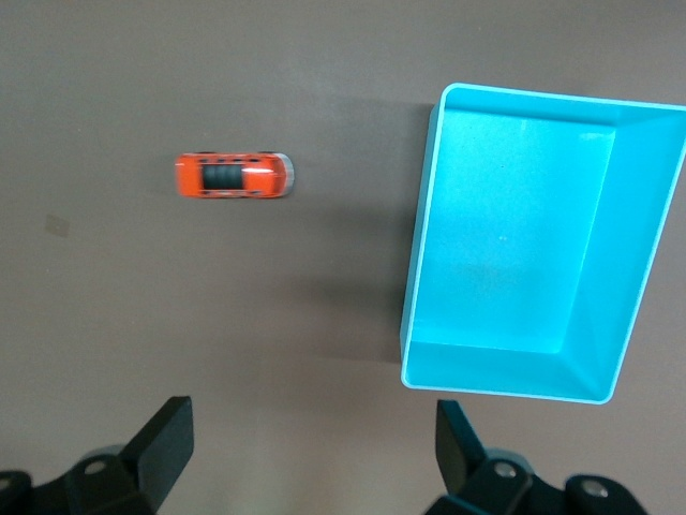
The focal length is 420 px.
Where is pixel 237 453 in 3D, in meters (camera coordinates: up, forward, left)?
(-0.284, 0.603, 0.158)

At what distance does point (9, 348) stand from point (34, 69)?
369 millimetres

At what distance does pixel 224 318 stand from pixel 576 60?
0.529 metres

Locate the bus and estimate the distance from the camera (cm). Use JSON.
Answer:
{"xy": [233, 176], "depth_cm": 43.2}

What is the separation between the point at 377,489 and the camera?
0.617 m

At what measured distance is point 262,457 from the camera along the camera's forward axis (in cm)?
60.5

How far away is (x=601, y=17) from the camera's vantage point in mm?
458

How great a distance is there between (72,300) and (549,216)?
0.627 metres

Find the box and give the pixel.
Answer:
(423, 290)

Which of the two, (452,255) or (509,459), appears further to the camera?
(452,255)

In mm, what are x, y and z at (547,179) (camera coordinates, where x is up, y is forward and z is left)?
(96, 501, -245)

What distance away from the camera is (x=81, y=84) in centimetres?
48.1

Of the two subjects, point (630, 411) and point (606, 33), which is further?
point (630, 411)

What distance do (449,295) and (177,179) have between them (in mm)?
372

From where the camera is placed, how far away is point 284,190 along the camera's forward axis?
489 millimetres

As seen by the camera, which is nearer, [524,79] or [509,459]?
[509,459]

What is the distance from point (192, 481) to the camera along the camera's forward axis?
0.616 m

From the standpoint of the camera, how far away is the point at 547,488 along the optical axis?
0.105 metres

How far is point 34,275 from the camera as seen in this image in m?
0.539
